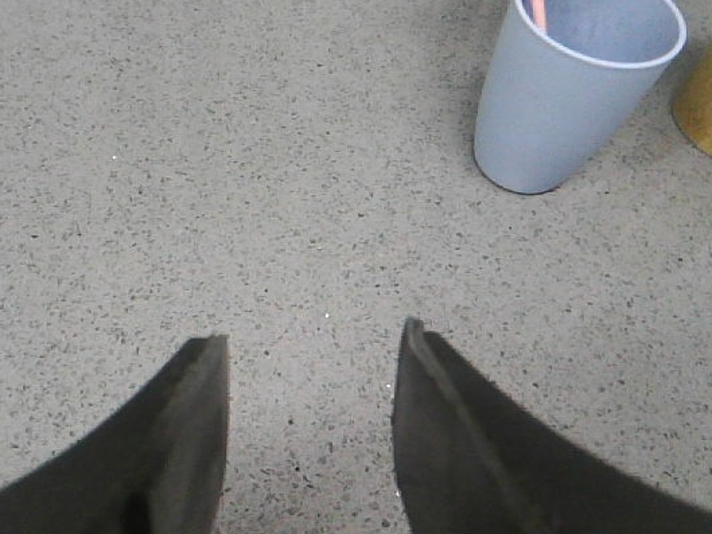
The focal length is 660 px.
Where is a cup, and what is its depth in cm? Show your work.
Location: (560, 90)
Edge pixels: (502, 27), (622, 121)
Apparent size = √((622 - 502)² + (121 - 27)²) = 152 px
True size ≈ 7.1 cm
Depth = focal length · true size / apparent size = 660 · 7.1 / 152 = 30.8 cm
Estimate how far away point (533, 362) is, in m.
0.312
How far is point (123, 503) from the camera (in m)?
0.068
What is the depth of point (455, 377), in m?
0.097
